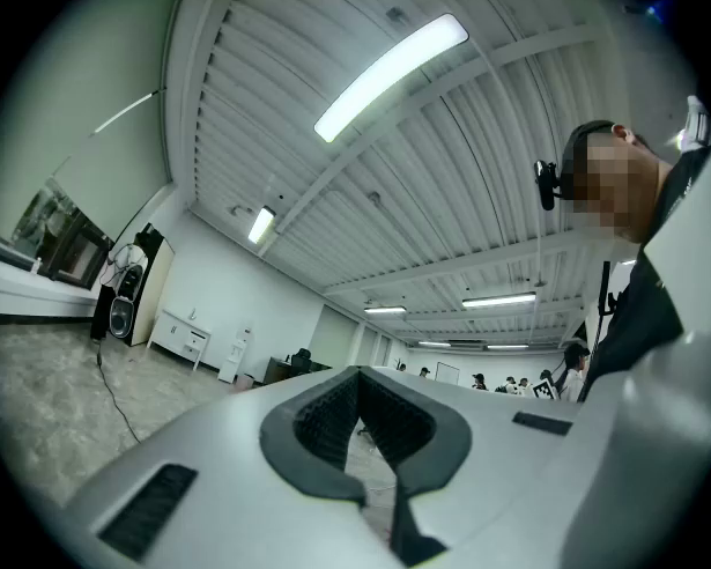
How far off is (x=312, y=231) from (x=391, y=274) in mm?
1603

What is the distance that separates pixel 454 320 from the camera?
407.1 cm

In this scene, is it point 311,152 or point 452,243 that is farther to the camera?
point 452,243

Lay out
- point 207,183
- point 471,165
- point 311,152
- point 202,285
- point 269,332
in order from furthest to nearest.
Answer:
point 269,332
point 202,285
point 207,183
point 311,152
point 471,165

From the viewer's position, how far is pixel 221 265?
3.400 metres

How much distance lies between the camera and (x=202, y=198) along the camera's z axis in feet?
8.980

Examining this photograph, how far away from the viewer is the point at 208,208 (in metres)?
3.014

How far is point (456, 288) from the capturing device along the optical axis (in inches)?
121.05

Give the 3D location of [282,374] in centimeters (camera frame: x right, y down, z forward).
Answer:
(-158.2, 195.1, 343.9)

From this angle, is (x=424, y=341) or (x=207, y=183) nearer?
(x=207, y=183)

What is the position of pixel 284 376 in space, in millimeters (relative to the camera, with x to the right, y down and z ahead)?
(-1538, 2008, 3449)

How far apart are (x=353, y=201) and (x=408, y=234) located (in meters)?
0.866

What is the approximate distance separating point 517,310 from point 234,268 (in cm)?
641.5

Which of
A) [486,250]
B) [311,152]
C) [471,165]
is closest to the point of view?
[471,165]

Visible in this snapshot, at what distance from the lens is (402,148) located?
1335mm

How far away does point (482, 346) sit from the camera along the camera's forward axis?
4.610 metres

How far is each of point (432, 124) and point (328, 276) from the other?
361.0 cm

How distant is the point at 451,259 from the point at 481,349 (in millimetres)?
4125

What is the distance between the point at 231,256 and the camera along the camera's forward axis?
358.0 centimetres

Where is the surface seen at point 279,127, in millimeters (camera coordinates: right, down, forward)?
(-807, -1632, 1376)

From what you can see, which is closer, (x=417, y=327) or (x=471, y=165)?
(x=471, y=165)

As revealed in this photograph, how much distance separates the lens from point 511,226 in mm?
1590

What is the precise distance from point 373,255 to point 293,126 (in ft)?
7.054
